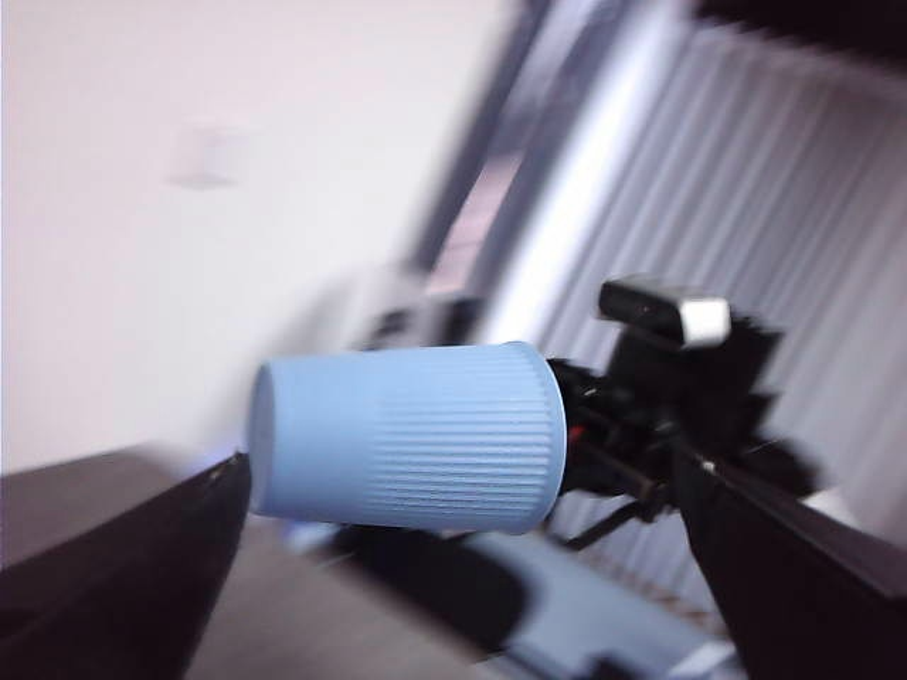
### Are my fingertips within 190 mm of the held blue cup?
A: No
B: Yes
B: Yes

